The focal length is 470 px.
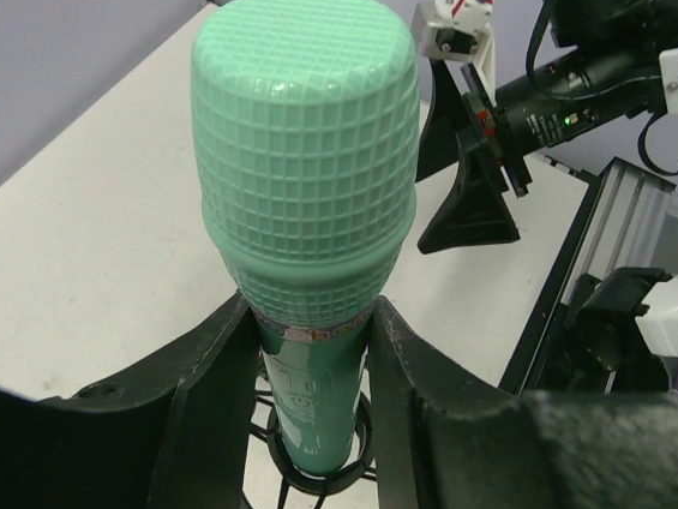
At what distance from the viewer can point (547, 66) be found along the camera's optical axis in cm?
33.8

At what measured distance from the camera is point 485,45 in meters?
0.30

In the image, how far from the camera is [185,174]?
2.177 feet

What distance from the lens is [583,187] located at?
690 mm

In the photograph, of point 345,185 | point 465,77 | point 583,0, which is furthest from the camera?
point 465,77

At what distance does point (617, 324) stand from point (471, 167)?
26.5cm

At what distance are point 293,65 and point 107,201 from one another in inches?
25.61

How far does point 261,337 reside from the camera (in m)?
0.14

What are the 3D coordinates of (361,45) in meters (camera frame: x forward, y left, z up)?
(0.073, -0.004, 0.033)

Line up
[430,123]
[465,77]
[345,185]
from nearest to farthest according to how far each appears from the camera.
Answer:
[345,185] → [465,77] → [430,123]

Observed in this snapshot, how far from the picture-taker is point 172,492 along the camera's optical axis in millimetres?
68

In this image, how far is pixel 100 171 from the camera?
0.66 meters

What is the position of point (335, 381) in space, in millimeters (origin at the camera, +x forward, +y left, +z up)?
(146, 1, -39)

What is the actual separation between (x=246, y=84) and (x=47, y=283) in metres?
0.63

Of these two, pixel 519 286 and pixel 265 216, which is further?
pixel 519 286

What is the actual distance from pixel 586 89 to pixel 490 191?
9.3cm

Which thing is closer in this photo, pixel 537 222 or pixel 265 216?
pixel 265 216

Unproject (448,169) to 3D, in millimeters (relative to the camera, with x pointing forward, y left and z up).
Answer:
(688, -158, 123)

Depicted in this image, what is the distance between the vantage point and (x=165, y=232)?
24.54 inches

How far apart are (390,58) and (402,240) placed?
0.04m

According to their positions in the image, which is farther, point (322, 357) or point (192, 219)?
point (192, 219)

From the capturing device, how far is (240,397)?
4.36 inches

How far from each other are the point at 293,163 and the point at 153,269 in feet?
1.89
